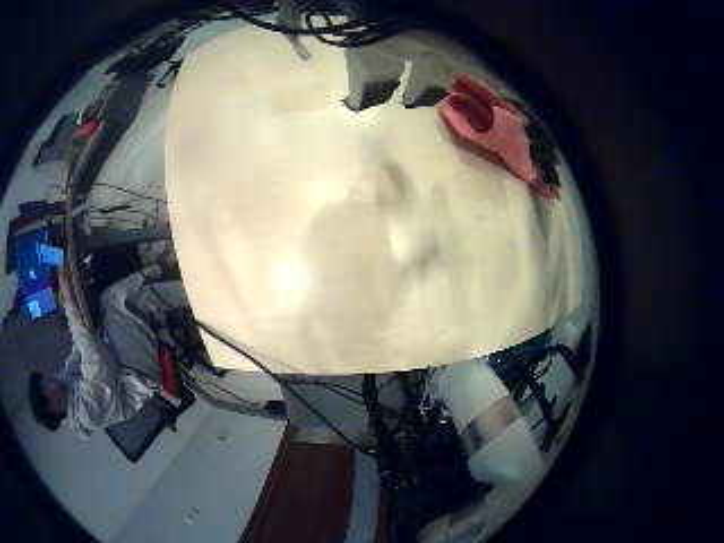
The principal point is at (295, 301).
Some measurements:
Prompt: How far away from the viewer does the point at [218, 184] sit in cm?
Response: 16.9

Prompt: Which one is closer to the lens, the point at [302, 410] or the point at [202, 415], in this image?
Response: point at [302, 410]

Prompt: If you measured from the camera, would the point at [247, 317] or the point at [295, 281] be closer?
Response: point at [295, 281]

